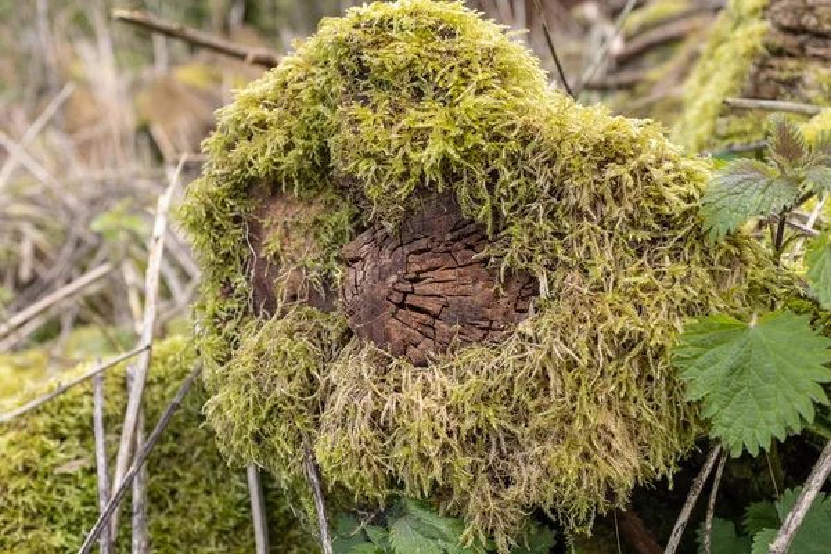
### What distance is the spot at (533, 326) from the camera at? Give it in millimeters.
389 millimeters.

### Please tell me the depth of the thin stick seen at (146, 337) as seen from the camera. Give it in millimeters.
527 millimeters.

### Give me the depth of the nettle leaf seen at (744, 195). Give it in millimeters.
370 millimeters.

### What depth does the camera see the spot at (362, 405) at? Give it in millimeters.
397 millimeters.

